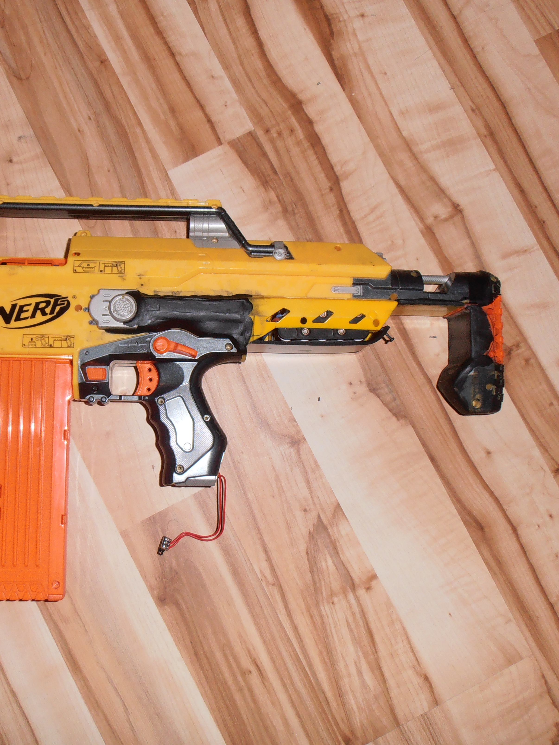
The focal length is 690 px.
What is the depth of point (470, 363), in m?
0.60
